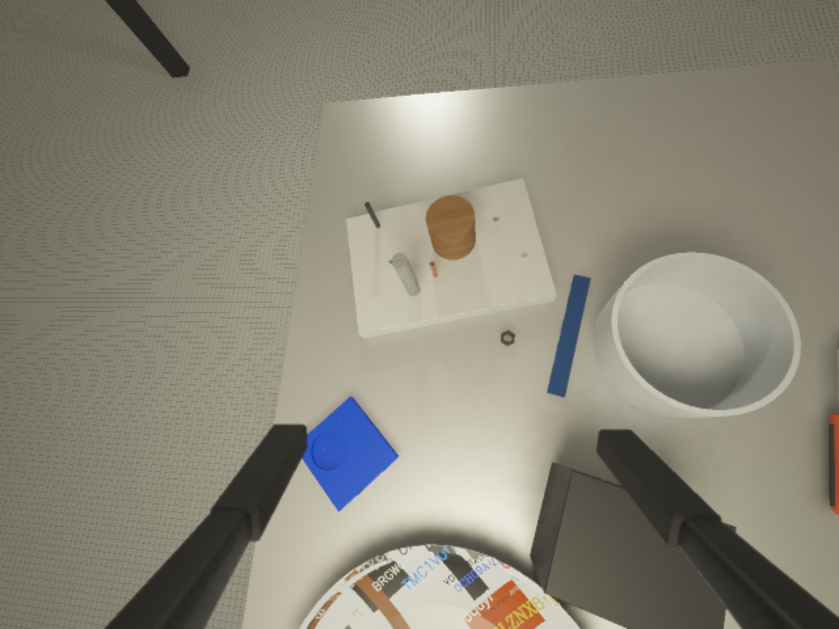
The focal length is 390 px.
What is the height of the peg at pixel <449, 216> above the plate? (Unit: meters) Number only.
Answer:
0.045
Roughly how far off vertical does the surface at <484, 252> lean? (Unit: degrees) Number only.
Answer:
90
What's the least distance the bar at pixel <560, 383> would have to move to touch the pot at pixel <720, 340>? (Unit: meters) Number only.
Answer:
0.013
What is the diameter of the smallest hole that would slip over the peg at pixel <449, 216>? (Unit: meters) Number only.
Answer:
0.045
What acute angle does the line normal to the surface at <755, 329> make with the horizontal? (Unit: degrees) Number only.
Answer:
1
